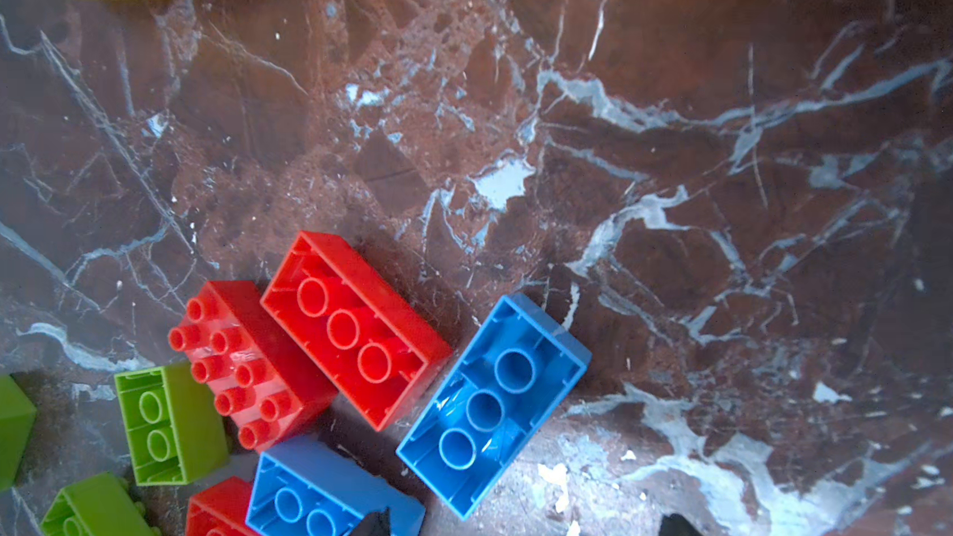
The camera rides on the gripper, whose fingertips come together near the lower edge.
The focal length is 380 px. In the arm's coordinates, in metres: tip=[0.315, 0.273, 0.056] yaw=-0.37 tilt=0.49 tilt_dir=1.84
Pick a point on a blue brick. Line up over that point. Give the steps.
Blue brick: at (494, 404)
Spot straight below the gripper: (554, 449)
Gap right in the image ≈ -0.017 m
Gap up in the image ≈ 0.019 m
Image right, in the arm's axes = (cos(yaw), sin(yaw)) = (cos(-0.37), sin(-0.37)) = (0.932, -0.362)
Image up, in the arm's axes = (-sin(yaw), cos(yaw)) = (0.362, 0.932)
Move = gap right × image right + gap up × image up = -0.017 × (0.932, -0.362) + 0.019 × (0.362, 0.932) = (-0.009, 0.024) m
New position = tip + move = (0.315, 0.273) + (-0.009, 0.024) = (0.306, 0.297) m
Distance to move = √((-0.009)² + 0.024²) = 0.026 m
Lined up before the move (within 0.02 m)? 0.026 ≥ 0.02, so no
